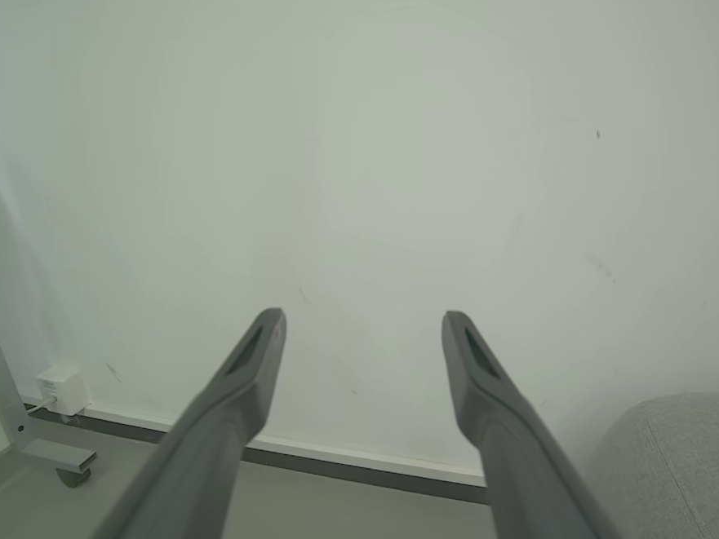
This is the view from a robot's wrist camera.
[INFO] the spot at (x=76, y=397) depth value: 865 millimetres
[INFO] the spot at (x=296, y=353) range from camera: 687 millimetres
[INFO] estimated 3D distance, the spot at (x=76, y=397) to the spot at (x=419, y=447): 763 millimetres
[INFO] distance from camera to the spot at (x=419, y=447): 672 millimetres
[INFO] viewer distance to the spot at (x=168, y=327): 755 millimetres
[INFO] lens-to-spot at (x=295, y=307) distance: 657 millimetres
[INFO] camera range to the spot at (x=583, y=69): 451 millimetres
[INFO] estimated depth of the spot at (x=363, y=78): 527 millimetres
